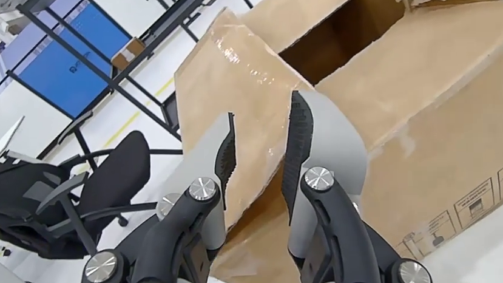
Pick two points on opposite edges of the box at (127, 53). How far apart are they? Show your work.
Real size: about 16.2 cm
Edge pixels: (114, 67), (141, 41)
Apparent size = sqrt((141 - 114)^2 + (67 - 41)^2) = 37 px
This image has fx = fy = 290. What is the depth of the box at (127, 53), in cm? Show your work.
Distance from the camera = focal length * real size / apparent size = 290 * 16.2 / 37 = 127.0 cm
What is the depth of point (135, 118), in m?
2.882
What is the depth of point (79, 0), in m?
3.583
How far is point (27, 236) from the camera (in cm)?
107.9
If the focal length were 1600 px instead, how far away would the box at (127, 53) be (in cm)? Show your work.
Distance from the camera = focal length * real size / apparent size = 1600 * 16.2 / 37 = 700.5 cm
